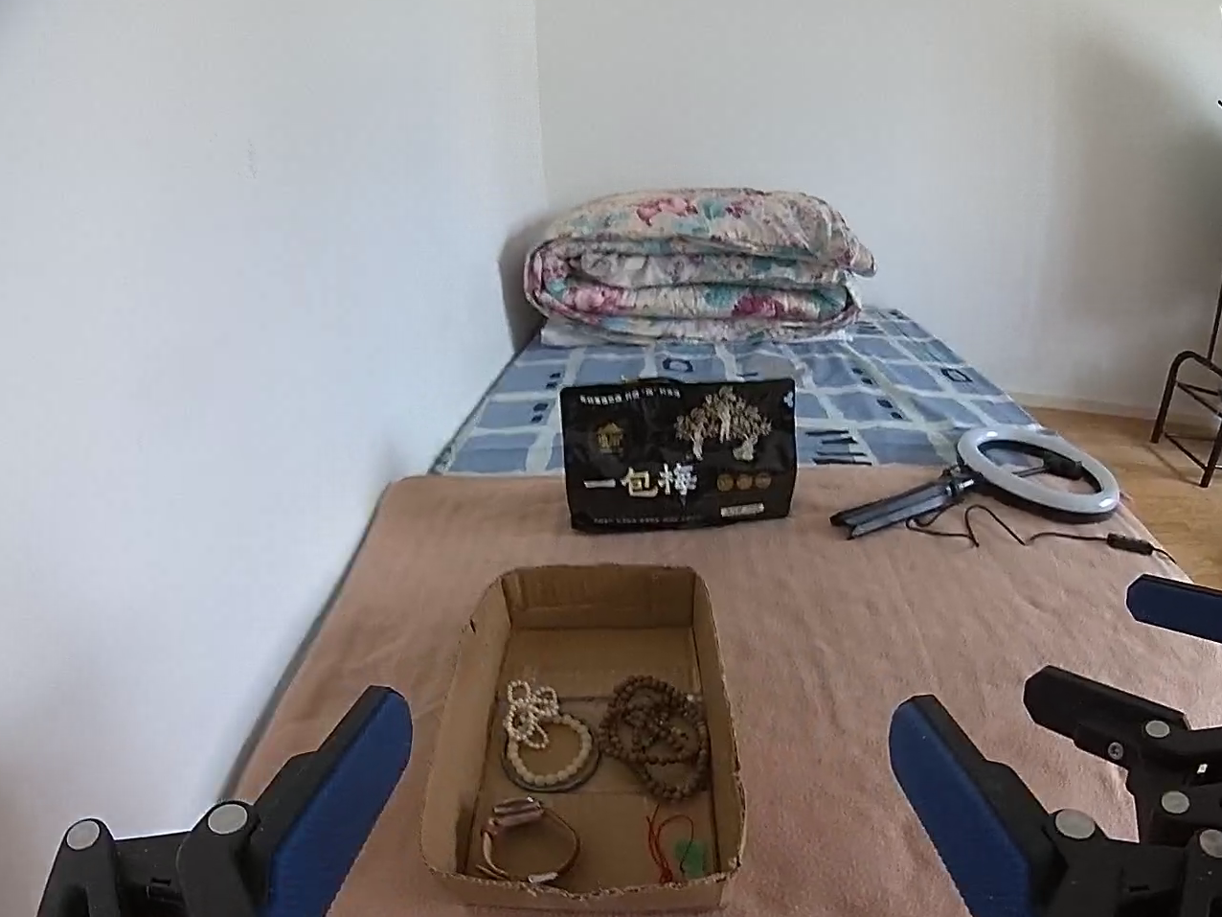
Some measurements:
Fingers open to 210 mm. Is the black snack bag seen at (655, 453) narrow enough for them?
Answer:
Yep.
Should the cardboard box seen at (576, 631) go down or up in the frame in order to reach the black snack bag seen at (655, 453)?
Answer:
up
